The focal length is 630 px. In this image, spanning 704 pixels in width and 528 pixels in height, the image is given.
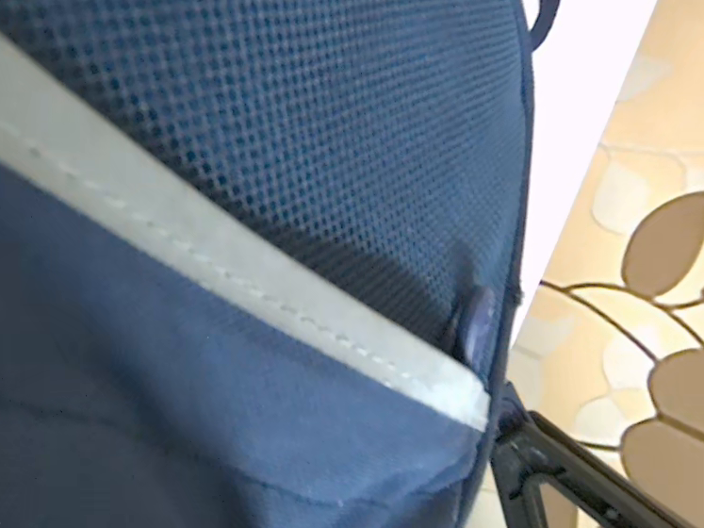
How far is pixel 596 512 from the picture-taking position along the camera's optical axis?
0.720 feet

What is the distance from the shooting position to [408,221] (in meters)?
0.12

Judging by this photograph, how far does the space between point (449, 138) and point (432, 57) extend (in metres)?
0.02

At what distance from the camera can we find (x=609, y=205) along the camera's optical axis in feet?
2.33

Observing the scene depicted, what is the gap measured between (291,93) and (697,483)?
2.209 feet

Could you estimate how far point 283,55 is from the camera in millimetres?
80

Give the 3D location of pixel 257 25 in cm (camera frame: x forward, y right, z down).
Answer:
(7.6, -1.2, -2.7)

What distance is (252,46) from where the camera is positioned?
0.08m

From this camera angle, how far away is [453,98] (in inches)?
4.82

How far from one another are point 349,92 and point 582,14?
477mm

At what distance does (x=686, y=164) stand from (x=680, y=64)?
3.81 inches

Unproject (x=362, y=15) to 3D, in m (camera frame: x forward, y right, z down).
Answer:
(0.093, 0.001, -0.034)

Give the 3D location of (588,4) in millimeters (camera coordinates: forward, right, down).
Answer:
(517, 172, -186)

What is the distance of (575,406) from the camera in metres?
0.70

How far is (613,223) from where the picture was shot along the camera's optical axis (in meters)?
0.71

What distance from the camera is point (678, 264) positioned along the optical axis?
2.223 ft
